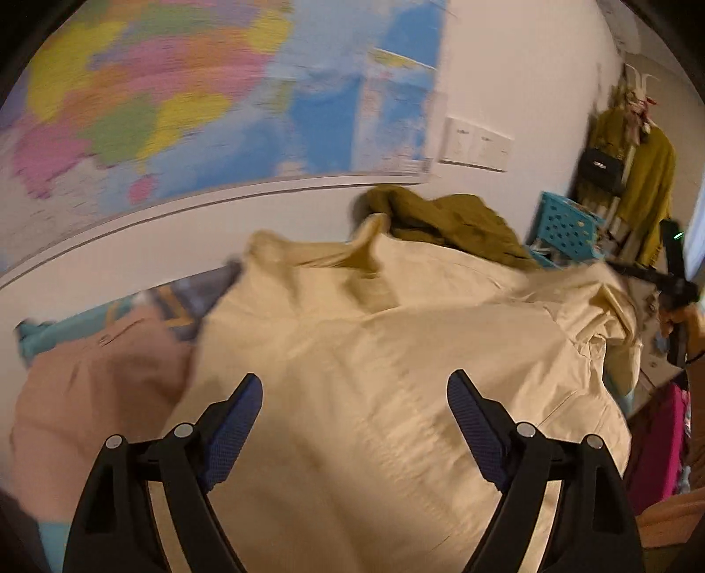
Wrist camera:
**Question:** If you measured straight from the map seen at <220, 97> to the large cream jacket seen at <397, 353> with a ruler, what would you get (millimetres)? Number only.
**Answer:** 343

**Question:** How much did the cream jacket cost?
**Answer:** The photo can't show what the cream jacket cost.

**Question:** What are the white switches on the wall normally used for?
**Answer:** Turning lights or power on and off

**Question:** Which is closest to the camera between the olive garment seen at <454, 221> and the map seen at <220, 97>?
**Answer:** map

**Question:** I want to know how far the large cream jacket seen at <397, 353> is from the camera. [millimetres] Number only.
**Answer:** 282

**Question:** Determine the distance from the spot at pixel <155, 455> to the olive garment seen at <454, 221>. [millimetres] Number only.
**Answer:** 461

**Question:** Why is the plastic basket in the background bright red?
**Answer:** It isn't red; it's blue.

